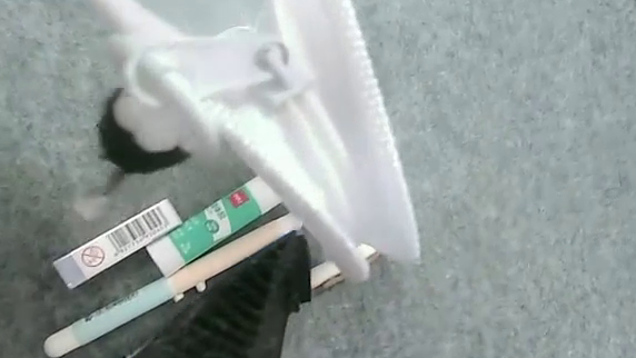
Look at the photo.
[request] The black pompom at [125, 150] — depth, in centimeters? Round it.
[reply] That's 26 cm.
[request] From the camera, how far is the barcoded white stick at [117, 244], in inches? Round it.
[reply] Estimated at 10 in.
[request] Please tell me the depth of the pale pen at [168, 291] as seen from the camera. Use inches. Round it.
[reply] It's 10 in away.
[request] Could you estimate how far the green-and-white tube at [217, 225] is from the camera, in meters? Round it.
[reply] I'd estimate 0.26 m.
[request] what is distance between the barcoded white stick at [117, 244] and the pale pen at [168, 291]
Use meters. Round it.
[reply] My estimate is 0.03 m.
